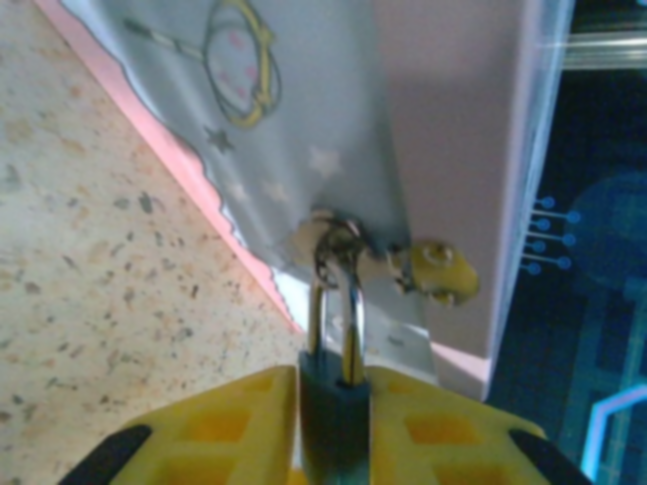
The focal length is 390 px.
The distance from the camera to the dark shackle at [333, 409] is eight centimetres.
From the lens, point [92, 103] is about eight centimetres away.
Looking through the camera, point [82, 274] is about eight centimetres away.
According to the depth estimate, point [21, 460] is eight centimetres from the camera.
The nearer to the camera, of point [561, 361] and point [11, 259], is point [11, 259].
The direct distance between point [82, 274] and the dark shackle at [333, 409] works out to six centimetres.
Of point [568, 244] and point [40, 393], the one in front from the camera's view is point [40, 393].
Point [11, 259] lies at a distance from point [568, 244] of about seventy centimetres.
